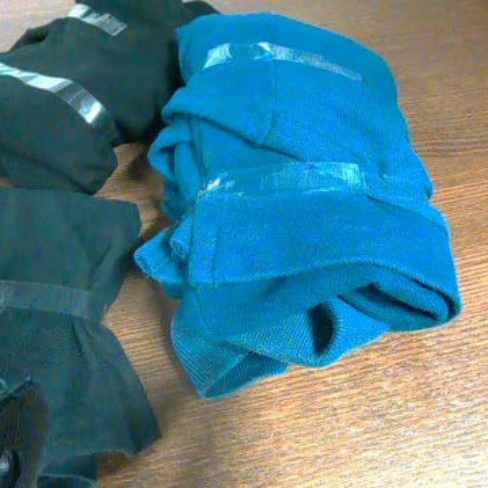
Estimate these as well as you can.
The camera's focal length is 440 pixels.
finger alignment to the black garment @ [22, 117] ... 12.3 cm left / 3.6 cm up
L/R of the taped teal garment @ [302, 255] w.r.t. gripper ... right
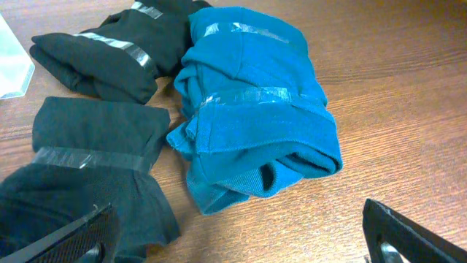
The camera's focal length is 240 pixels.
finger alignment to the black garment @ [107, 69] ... 12.1 cm left / 3.1 cm up
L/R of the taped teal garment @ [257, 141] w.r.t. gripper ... right
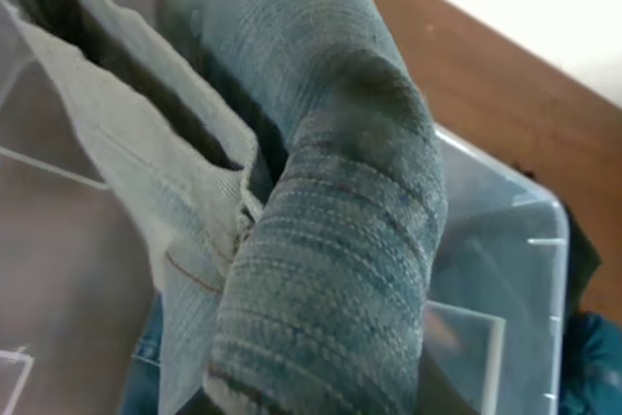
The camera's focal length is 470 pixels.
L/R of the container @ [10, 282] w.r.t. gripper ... left
